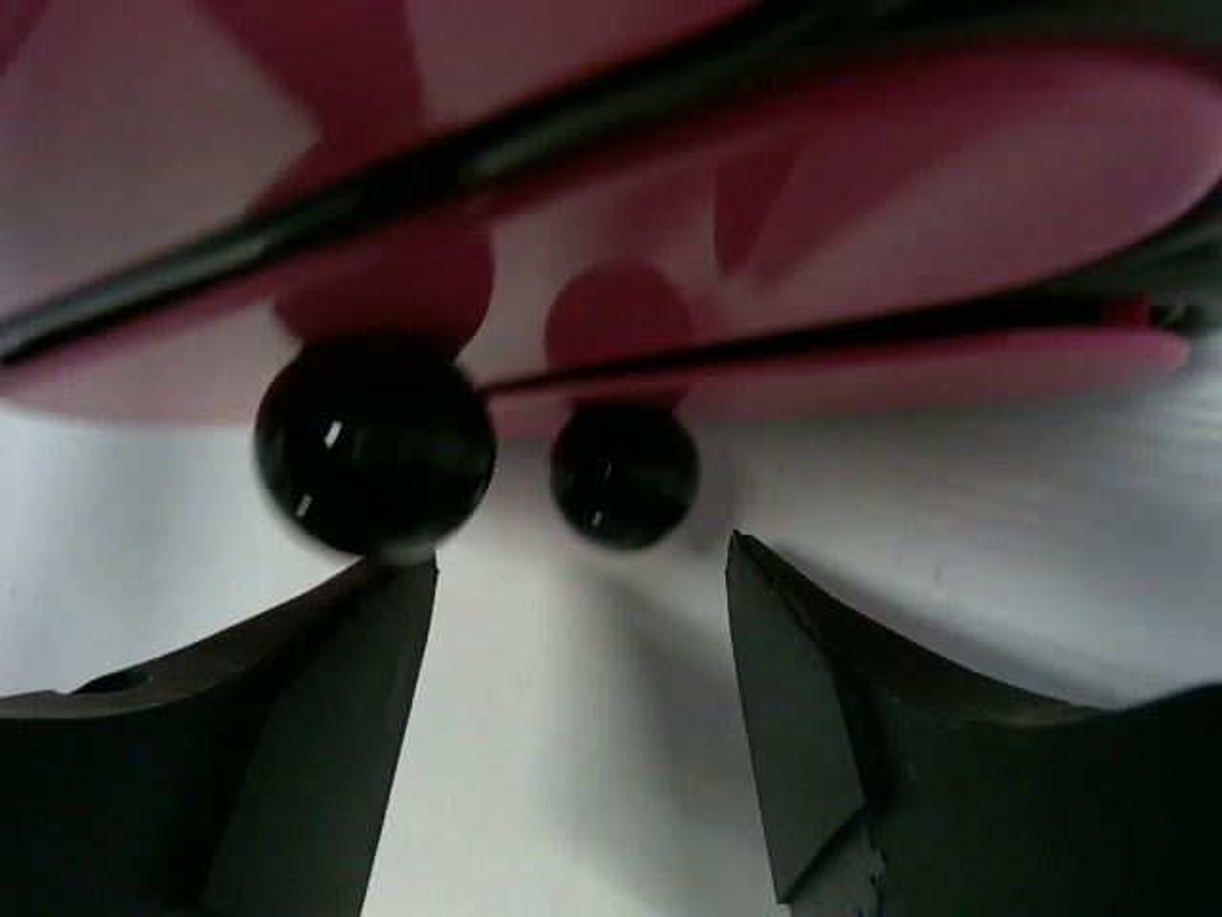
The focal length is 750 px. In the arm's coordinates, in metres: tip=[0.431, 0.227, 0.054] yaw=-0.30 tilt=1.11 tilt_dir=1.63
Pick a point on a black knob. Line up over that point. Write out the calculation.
Black knob: pixel (375, 444)
Where the gripper would land: (667, 553)
Error right in the picture ≈ 0.016 m, after correcting for the viewing angle (in raw pixels, the point is left of the landing spot)
Error up in the picture ≈ 0.013 m
Picture right, in the arm's axes = (cos(yaw), sin(yaw)) = (cos(-0.30), sin(-0.30)) = (0.955, -0.296)
Picture up, in the arm's axes = (-sin(yaw), cos(yaw)) = (0.296, 0.955)
Move = error right * picture right + error up * picture up = 0.016 * (0.955, -0.296) + 0.013 * (0.296, 0.955) = (0.019, 0.008) m
Goal = tip + move = (0.431, 0.227) + (0.019, 0.008) = (0.450, 0.235) m
Distance to move = sqrt(0.019^2 + 0.008^2) = 0.021 m
Lined up to begin with (within 0.02 m)? 0.021 >= 0.02, so no
